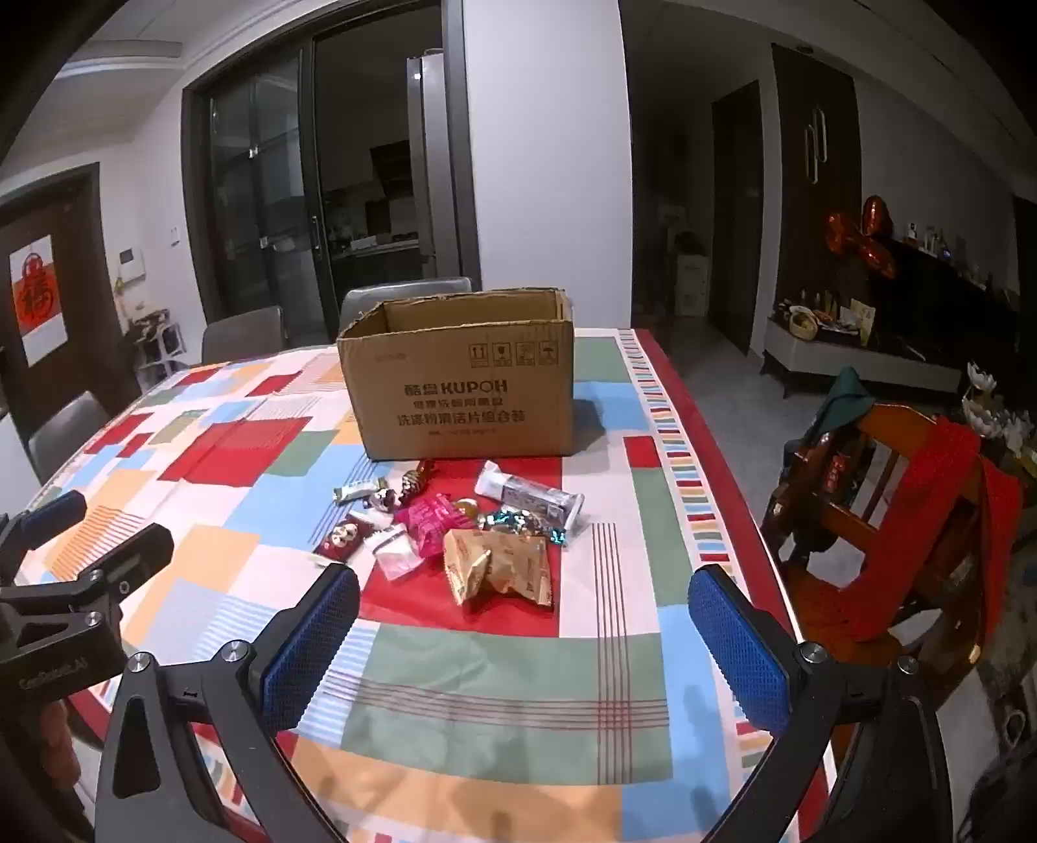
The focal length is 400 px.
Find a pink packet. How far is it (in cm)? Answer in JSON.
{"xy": [433, 516], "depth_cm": 32.0}
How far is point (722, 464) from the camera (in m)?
0.394
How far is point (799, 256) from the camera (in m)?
1.838
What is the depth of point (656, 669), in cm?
22.3
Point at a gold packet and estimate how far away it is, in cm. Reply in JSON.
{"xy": [466, 563], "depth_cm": 27.3}
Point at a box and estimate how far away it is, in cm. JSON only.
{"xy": [466, 373], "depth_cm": 37.0}
